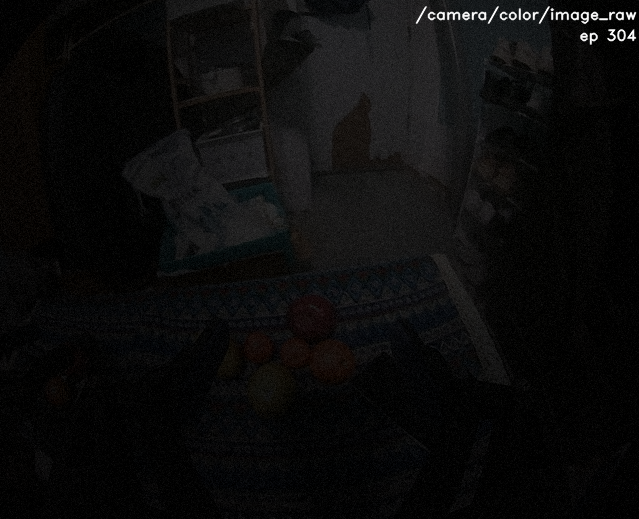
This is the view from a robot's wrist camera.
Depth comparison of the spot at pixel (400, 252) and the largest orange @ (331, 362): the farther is the spot at pixel (400, 252).
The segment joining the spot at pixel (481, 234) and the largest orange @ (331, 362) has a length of 102 cm.
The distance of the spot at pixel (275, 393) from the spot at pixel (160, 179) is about 56 cm.
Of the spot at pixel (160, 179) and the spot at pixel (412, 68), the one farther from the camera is the spot at pixel (412, 68).
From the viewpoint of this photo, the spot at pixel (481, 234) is 93 cm away.
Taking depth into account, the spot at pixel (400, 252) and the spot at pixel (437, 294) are 68 cm apart.
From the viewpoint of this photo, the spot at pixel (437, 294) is 39 cm away.
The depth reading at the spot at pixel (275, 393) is 26 cm.
